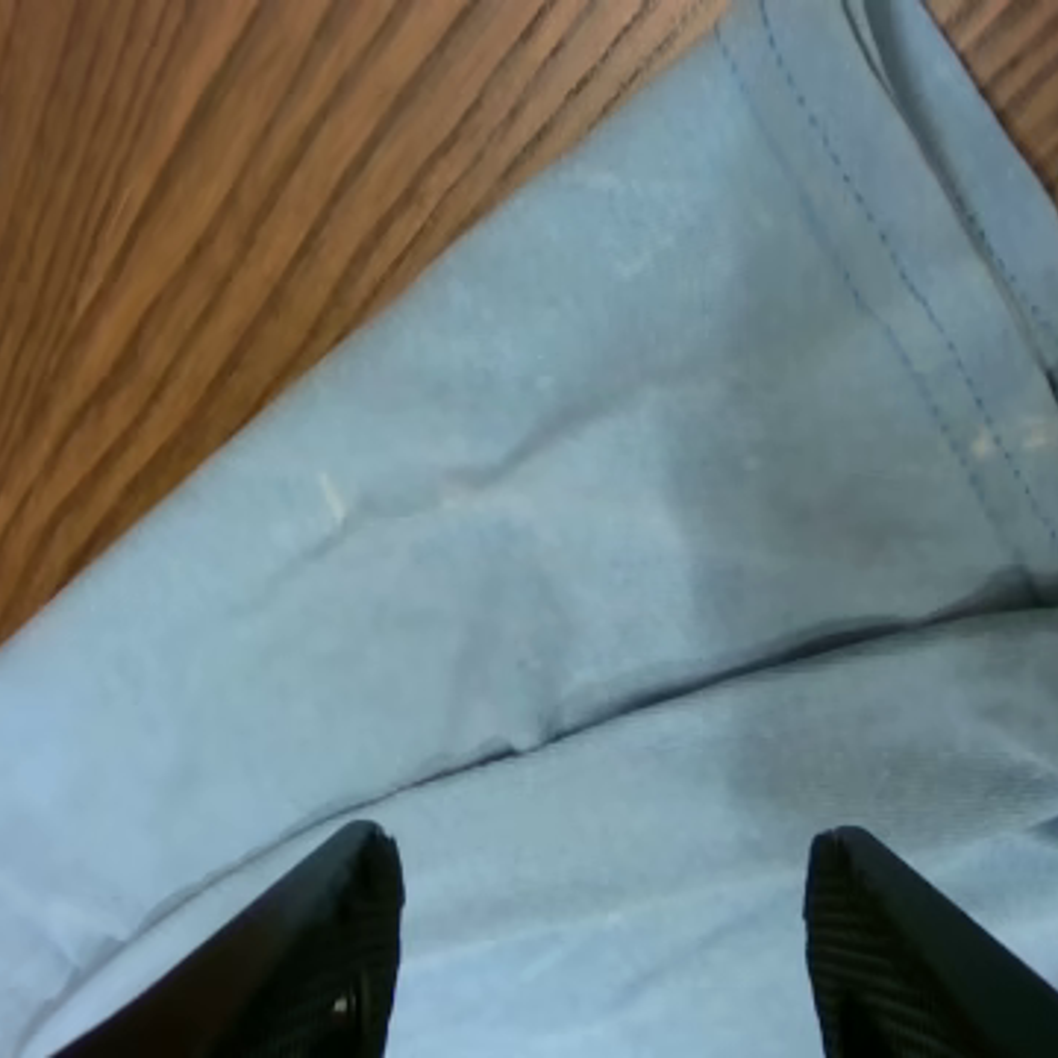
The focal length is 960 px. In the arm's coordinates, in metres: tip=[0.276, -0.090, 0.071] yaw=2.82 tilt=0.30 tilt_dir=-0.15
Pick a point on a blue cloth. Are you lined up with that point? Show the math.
Blue cloth: pixel (747, 539)
Spot straight below the gripper: (741, 525)
Error right in the picture ~ 0.001 m
Error up in the picture ~ -0.002 m
Picture right, in the arm's axes = (cos(yaw), sin(yaw)) = (cos(2.82), sin(2.82)) = (-0.949, 0.316)
Picture up, in the arm's axes = (-sin(yaw), cos(yaw)) = (-0.316, -0.949)
Move = error right * picture right + error up * picture up = 0.001 * (-0.949, 0.316) + (-0.002) * (-0.316, -0.949) = (0.000, 0.002) m
Goal = tip + move = (0.276, -0.090) + (0.000, 0.002) = (0.276, -0.088) m
Length of the move = sqrt(0.000**2 + 0.002**2) = 0.002 m
Lined up (within 0.02 m)? 0.002 < 0.02, so yes
